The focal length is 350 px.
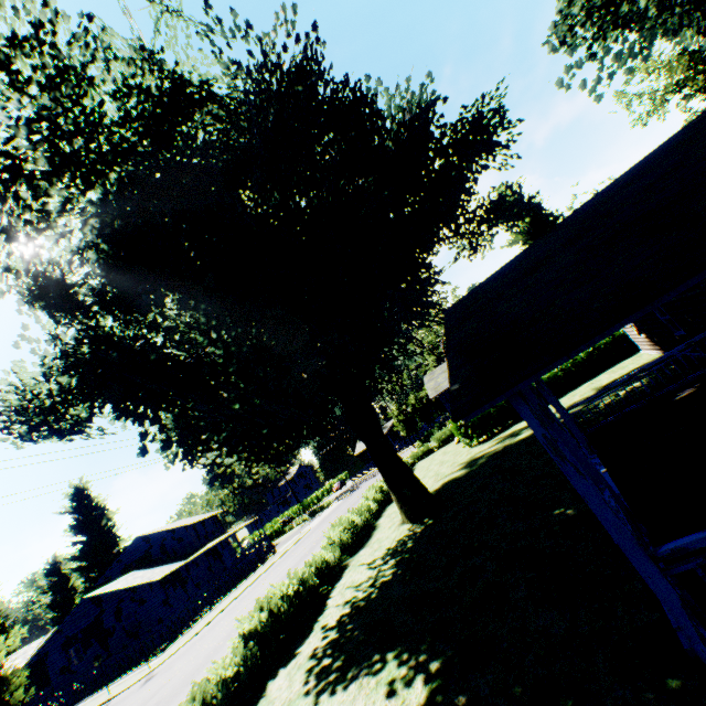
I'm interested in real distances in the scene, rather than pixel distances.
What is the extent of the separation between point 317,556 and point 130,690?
45.5 feet

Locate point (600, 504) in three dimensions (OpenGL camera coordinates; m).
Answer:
(2.91, -1.78, -4.14)

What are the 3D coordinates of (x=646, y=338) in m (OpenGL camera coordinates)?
(14.54, 0.74, -17.45)

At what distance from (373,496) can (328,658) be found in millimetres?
16322

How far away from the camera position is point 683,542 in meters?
3.87

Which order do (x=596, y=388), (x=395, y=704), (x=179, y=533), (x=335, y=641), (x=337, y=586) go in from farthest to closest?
(x=179, y=533) → (x=596, y=388) → (x=337, y=586) → (x=335, y=641) → (x=395, y=704)

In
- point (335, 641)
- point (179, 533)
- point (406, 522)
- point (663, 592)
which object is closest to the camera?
point (663, 592)

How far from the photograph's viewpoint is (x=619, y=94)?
3656 centimetres

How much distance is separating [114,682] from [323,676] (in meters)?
27.1

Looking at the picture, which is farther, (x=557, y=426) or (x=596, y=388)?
(x=596, y=388)

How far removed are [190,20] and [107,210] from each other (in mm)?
11187

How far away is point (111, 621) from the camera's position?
3194 centimetres

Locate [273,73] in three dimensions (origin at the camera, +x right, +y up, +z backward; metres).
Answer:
(-3.12, 10.92, -13.79)

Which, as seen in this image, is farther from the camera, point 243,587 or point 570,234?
point 243,587

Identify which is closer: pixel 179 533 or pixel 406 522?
pixel 406 522

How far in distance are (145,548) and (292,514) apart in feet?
114

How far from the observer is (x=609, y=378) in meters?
19.2

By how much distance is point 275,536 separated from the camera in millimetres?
56844

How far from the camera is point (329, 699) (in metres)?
7.44

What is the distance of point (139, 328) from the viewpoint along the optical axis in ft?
40.3

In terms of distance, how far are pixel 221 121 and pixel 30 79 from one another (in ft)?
19.3

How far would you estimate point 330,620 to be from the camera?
1144cm

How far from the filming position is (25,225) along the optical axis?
28.8 feet
